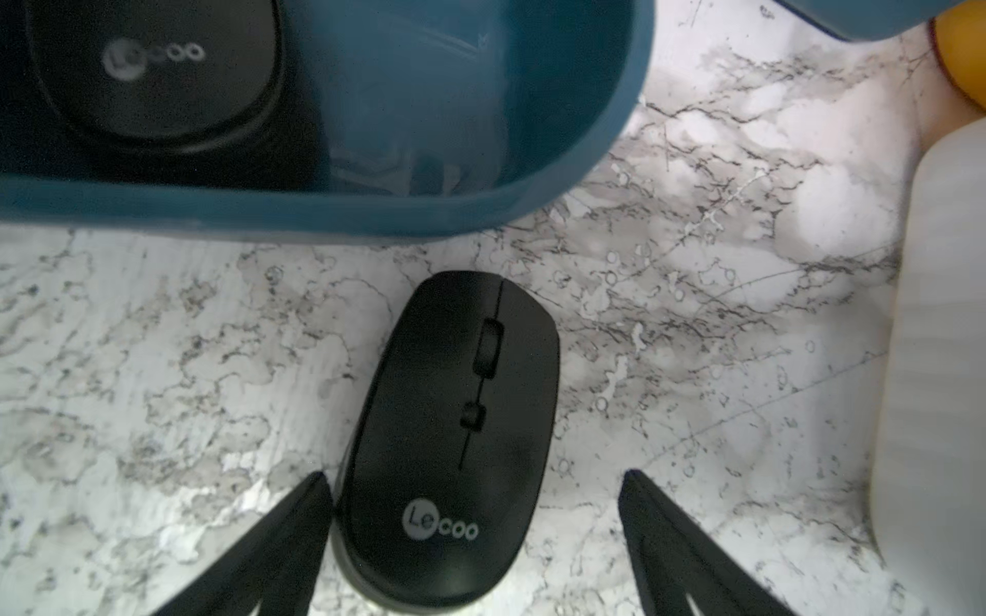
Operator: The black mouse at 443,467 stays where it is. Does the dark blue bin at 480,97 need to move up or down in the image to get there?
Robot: Down.
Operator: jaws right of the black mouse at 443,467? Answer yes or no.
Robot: Yes.
